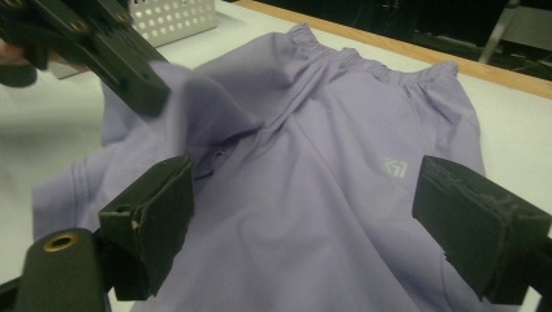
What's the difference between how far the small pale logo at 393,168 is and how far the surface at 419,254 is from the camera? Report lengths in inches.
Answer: 2.8 inches.
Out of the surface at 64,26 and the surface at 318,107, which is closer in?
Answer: The surface at 64,26.
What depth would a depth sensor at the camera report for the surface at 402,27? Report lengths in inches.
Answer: 66.7 inches.
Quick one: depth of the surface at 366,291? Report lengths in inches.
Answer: 6.8 inches.
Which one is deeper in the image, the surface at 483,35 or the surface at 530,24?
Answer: The surface at 483,35.
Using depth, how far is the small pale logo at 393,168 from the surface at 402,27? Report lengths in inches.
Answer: 69.7 inches.
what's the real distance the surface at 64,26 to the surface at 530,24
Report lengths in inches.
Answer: 69.9 inches.
